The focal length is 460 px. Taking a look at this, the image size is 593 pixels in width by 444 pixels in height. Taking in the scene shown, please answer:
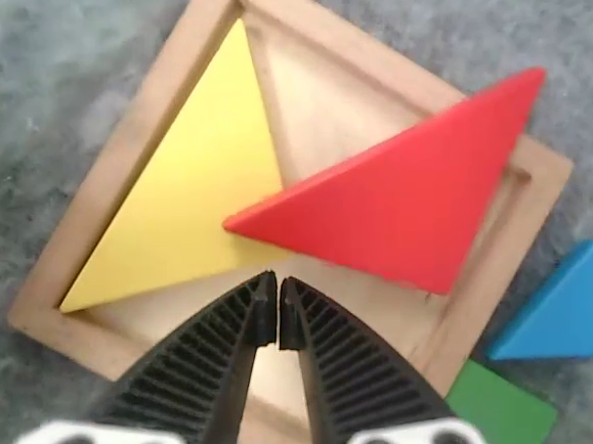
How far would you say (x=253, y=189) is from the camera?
0.139m

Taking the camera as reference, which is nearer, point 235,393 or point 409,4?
point 235,393

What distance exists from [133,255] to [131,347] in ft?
0.093

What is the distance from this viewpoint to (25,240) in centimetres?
14.7

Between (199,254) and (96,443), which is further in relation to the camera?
(199,254)

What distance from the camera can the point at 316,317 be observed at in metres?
0.107

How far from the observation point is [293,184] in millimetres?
147

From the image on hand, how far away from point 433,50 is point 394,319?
3.45 inches

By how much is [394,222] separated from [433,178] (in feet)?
0.057

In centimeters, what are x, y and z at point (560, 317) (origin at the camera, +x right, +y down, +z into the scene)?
(8.2, 3.0, 14.7)

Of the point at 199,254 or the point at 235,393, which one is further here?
the point at 199,254

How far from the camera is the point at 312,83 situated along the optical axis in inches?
5.66

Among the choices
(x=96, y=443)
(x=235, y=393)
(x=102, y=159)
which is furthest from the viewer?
(x=102, y=159)

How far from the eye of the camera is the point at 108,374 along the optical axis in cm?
14.2

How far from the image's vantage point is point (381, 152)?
0.135m

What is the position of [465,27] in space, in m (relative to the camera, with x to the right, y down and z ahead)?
(0.055, -0.063, 0.150)

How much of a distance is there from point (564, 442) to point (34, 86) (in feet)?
0.677

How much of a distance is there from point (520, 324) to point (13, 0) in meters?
0.189

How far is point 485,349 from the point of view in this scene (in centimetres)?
15.3

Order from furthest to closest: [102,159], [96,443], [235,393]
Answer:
[102,159] > [235,393] > [96,443]

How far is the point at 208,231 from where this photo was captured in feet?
0.458

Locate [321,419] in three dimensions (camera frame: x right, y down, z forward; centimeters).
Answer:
(0.4, 3.4, 8.2)

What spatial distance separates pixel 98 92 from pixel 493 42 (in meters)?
0.127
